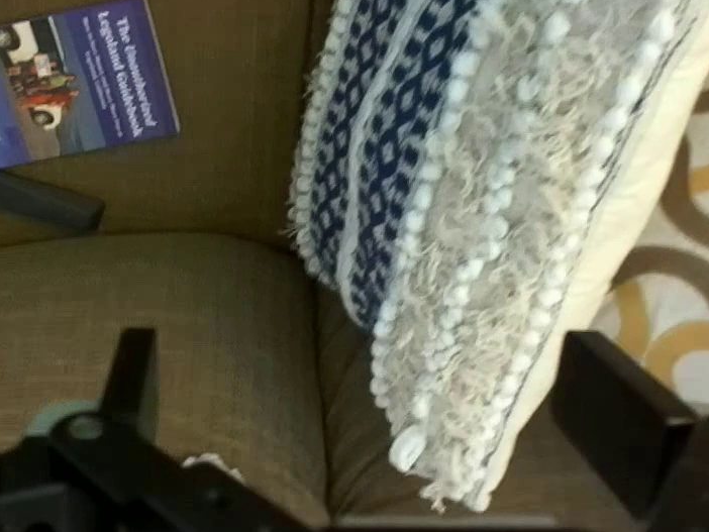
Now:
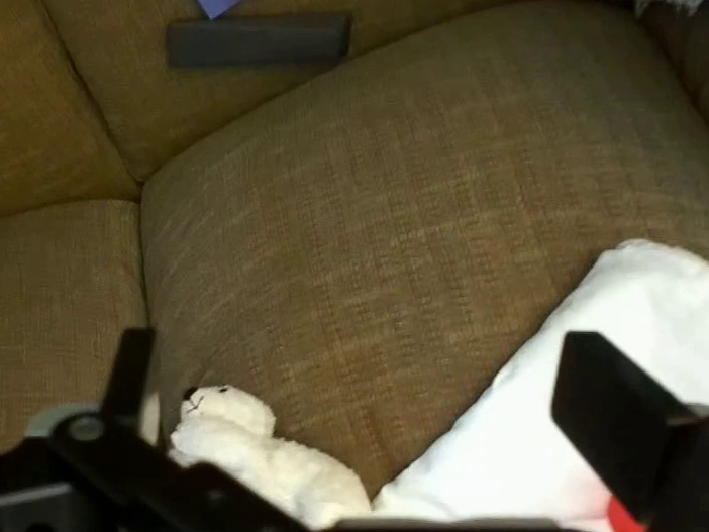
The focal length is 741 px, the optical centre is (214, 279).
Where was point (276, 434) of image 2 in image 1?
out of view
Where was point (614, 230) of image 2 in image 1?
[208, 442]
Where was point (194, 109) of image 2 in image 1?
out of view
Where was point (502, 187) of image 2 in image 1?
hidden
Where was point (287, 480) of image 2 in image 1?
out of view
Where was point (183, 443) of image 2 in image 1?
out of view
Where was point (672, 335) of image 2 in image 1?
out of view
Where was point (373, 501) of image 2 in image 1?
out of view
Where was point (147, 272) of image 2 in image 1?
out of view
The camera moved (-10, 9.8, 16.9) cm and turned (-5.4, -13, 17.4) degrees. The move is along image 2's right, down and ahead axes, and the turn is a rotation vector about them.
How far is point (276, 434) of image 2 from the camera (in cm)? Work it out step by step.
In image 1: out of view, so can't triangulate
Depth ≈ 58.7 cm
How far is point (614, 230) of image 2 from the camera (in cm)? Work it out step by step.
In image 1: (208, 442)
Lens distortion: small
Without the rotation = (208, 442) rotated by (5.4, 13, -17.4) degrees = (415, 343)
Disparity in x = 415 − 614 = -199 px
Pixels from centre = 415 − 214 = 201 px
Depth = (focal length × move right − pixels from centre × move ahead) / disparity = (741 × (-10) − 201 × 16.9) / (-199) = (-7410 − 3396.9) / (-199) = -10806.9 / (-199) = 54.3 cm
